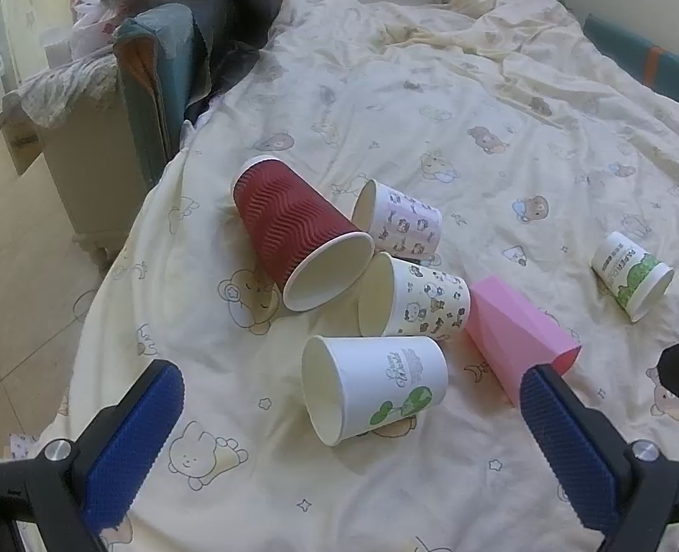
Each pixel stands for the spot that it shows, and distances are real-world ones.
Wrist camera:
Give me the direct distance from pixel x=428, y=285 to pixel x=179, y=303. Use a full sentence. The actual distance between pixel x=428, y=285 and pixel x=179, y=303 is close to 192 mm.
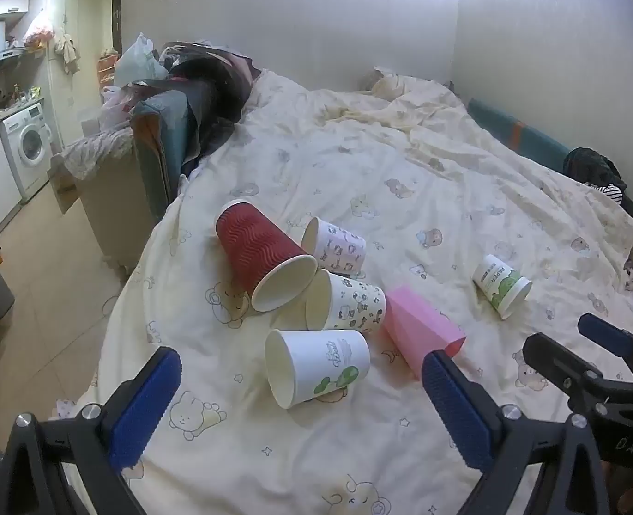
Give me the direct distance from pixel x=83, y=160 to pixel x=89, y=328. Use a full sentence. The actual distance between pixel x=83, y=160 and pixel x=89, y=328 is close to 618 mm.
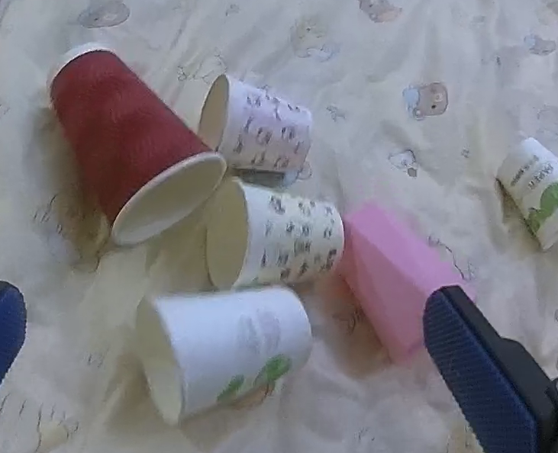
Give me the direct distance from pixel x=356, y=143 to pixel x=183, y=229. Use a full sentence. The actual distance between pixel x=356, y=143 and pixel x=183, y=229 is close to 171 mm.
